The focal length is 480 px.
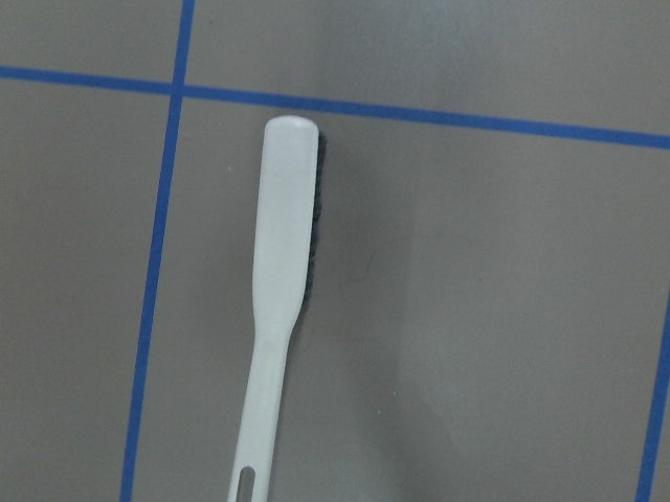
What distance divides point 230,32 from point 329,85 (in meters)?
0.090

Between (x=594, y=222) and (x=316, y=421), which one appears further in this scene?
(x=316, y=421)

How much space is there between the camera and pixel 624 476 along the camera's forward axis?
0.368 meters

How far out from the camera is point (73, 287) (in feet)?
1.325

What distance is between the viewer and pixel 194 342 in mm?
397

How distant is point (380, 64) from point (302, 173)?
0.351 feet

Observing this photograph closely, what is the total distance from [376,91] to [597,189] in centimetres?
18.3

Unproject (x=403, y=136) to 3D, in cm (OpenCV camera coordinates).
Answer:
(5.2, -8.8, 37.5)

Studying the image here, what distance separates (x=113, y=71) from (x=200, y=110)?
80mm

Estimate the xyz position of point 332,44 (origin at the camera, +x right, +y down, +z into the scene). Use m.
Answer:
(-0.003, -0.160, 0.377)

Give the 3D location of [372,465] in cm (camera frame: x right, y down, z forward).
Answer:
(2.9, 17.3, 38.6)

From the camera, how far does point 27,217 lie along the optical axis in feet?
1.329

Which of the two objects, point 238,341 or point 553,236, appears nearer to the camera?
point 553,236

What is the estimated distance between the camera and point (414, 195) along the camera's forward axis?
37.5 centimetres

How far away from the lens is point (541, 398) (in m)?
0.372

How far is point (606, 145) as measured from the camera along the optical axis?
36.1 cm

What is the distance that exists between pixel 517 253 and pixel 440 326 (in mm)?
82

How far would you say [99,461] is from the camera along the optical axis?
40.6 cm

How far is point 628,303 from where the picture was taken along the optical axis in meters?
0.364

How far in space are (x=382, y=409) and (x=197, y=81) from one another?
0.301 m
